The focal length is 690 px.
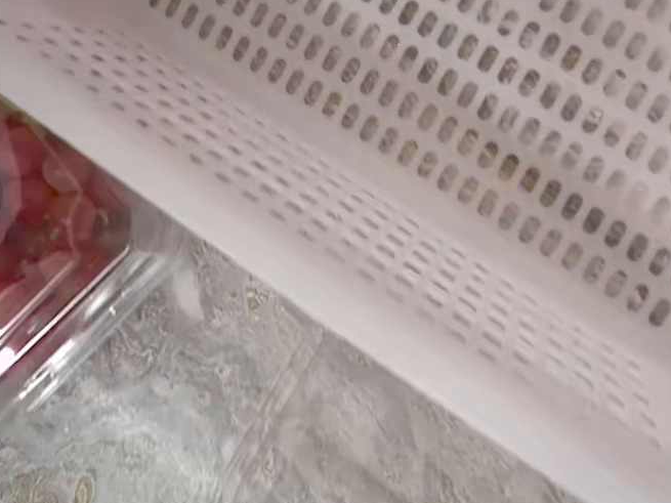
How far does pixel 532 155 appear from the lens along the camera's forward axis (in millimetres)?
283

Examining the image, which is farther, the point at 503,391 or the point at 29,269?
the point at 29,269

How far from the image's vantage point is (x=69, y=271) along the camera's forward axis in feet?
0.94

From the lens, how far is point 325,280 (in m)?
0.19

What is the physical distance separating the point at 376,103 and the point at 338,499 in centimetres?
15.8

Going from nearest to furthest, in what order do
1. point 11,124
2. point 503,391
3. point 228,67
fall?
point 503,391, point 11,124, point 228,67

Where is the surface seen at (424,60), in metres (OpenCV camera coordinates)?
(0.038, -0.076, 0.290)

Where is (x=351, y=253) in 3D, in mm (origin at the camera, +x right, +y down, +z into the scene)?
(5, 0, 217)

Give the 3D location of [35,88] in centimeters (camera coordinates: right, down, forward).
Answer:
(-9.2, -4.7, 20.5)

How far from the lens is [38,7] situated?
0.26 meters

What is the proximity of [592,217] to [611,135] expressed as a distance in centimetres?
3.2

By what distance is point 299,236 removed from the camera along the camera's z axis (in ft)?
0.67

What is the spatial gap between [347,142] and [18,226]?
0.458ft

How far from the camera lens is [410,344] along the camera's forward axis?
0.19m

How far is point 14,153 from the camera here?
10.81 inches

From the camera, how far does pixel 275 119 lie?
11.81 inches

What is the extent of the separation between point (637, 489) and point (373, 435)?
133 mm

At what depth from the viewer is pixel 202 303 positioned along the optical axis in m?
0.31

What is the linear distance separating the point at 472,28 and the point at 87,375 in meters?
0.23

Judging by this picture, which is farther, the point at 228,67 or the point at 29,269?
the point at 228,67

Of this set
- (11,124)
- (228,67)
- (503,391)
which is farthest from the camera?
(228,67)

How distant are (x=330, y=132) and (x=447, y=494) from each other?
150mm
